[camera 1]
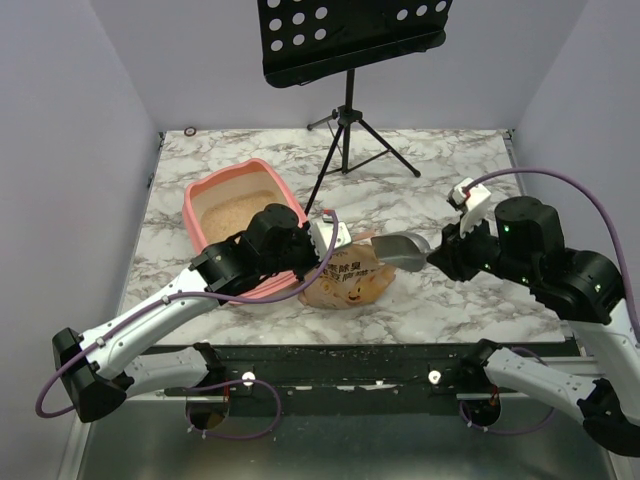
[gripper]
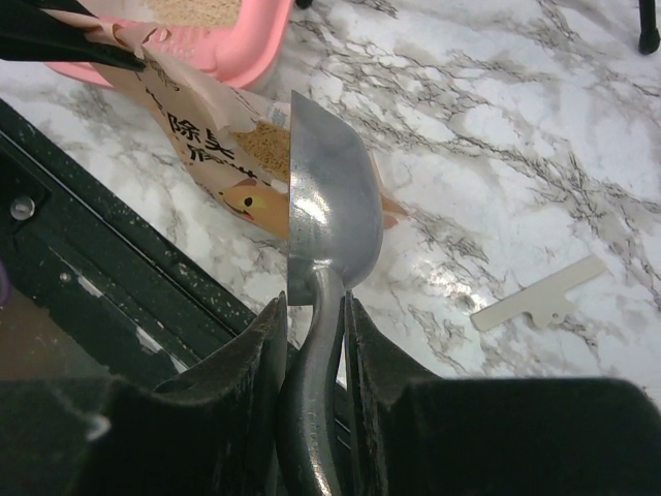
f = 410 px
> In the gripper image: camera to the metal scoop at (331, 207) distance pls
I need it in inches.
I'd estimate 6.2 inches.
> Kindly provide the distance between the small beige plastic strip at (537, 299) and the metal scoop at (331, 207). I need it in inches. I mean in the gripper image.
Around 14.2 inches.
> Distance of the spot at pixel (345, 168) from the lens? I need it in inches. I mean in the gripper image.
It's roughly 6.5 inches from the lens.
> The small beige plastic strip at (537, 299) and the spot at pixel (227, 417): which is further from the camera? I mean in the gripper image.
It would be the small beige plastic strip at (537, 299).
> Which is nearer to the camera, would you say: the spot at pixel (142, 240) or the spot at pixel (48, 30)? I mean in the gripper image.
The spot at pixel (48, 30), by the look of it.
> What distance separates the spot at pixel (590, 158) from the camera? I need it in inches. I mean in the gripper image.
It's roughly 17.7 inches from the lens.
